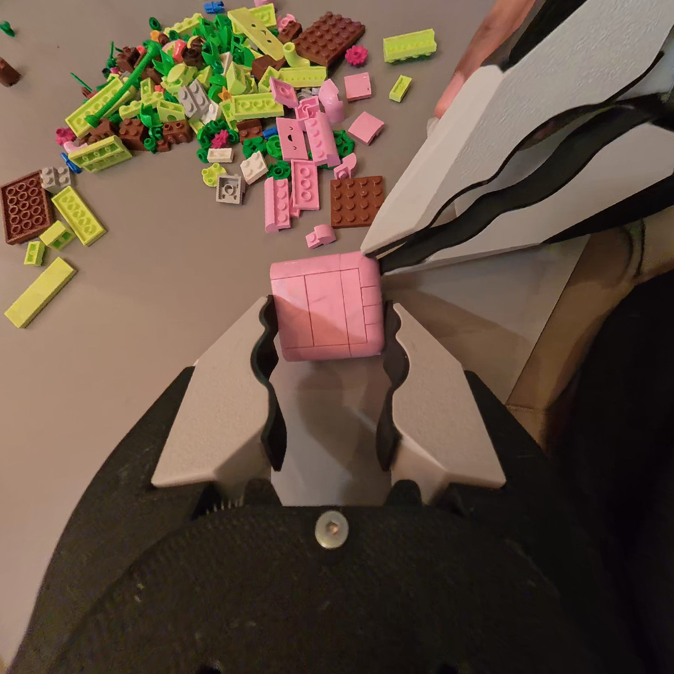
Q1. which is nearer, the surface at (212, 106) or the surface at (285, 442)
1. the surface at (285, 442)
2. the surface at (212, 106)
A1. 1

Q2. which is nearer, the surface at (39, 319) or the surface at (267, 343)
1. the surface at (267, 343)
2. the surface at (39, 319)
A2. 1

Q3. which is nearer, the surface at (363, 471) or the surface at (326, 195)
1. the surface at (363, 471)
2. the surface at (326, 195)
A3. 1

